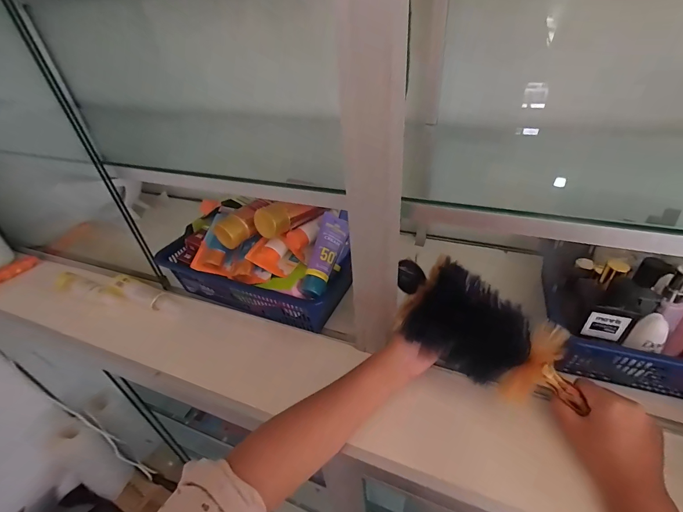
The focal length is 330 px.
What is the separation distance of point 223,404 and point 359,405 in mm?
279

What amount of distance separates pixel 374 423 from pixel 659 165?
1.969ft

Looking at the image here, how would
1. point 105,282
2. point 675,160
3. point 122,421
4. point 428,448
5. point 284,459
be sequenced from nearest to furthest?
1. point 284,459
2. point 428,448
3. point 675,160
4. point 105,282
5. point 122,421

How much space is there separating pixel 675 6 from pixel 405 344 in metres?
0.593

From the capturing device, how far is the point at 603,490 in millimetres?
317

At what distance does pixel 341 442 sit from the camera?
1.256 feet

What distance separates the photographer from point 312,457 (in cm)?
36.9

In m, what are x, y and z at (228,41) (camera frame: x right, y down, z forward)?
(-0.382, -0.721, 1.143)

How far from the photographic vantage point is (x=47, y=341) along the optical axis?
76.3 cm

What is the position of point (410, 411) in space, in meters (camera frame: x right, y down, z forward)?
(0.090, 0.202, 0.415)

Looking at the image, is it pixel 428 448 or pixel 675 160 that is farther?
pixel 675 160

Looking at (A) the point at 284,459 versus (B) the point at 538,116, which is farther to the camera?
(B) the point at 538,116

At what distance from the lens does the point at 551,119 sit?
0.570 metres

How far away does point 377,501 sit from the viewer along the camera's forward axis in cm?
51.1

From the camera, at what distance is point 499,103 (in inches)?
22.65

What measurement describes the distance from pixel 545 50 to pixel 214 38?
0.995 meters

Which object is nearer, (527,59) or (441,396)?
(441,396)

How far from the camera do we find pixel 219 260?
0.543 metres

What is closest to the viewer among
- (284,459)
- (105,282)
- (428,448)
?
(284,459)

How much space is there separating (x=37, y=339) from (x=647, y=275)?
113.3 centimetres

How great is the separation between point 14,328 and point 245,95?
100.4cm

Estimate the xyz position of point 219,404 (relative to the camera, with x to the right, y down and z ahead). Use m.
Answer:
(-0.206, 0.254, 0.551)

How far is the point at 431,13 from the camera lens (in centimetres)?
49.4
